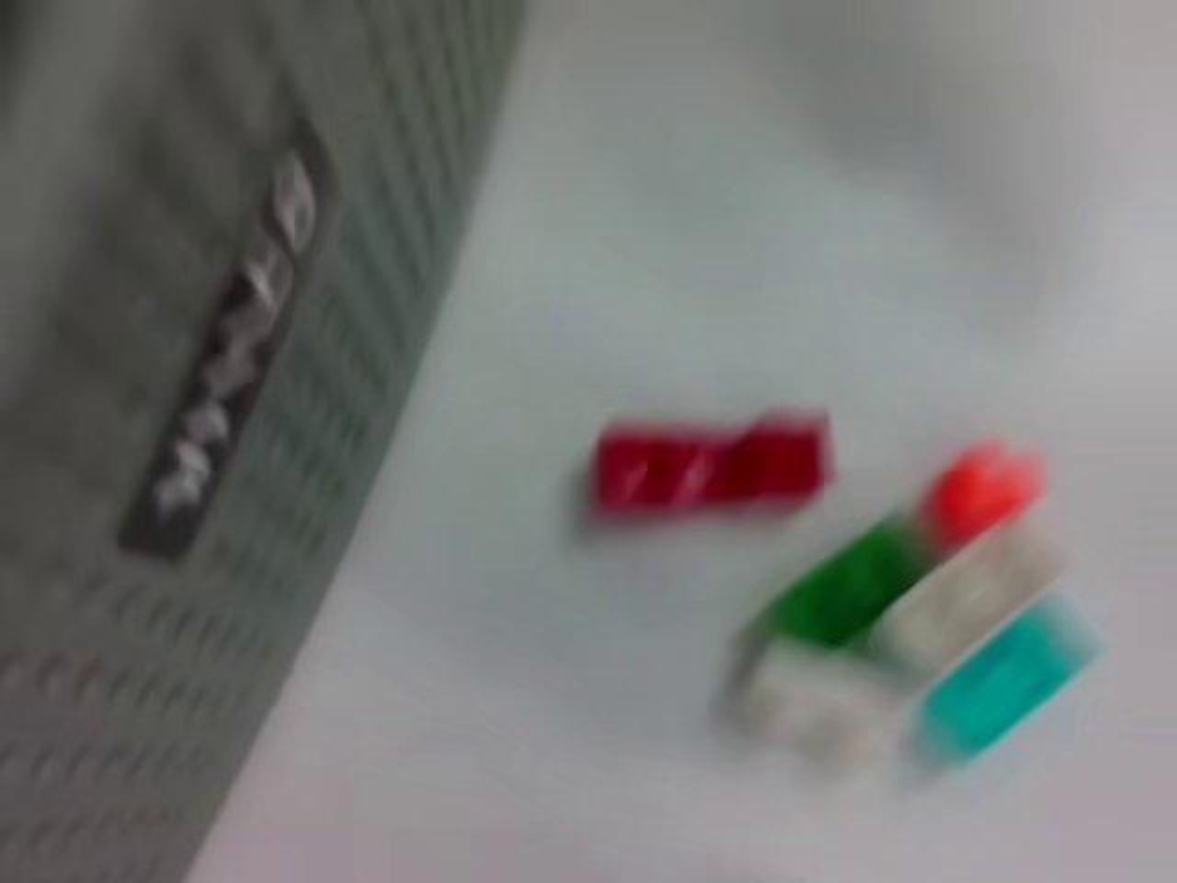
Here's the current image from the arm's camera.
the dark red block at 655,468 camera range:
24.9 centimeters.
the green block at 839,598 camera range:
24.4 centimeters.
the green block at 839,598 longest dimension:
3.6 centimeters.
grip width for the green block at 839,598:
1.6 centimeters.
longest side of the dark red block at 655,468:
5.4 centimeters.
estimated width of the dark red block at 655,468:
1.9 centimeters.
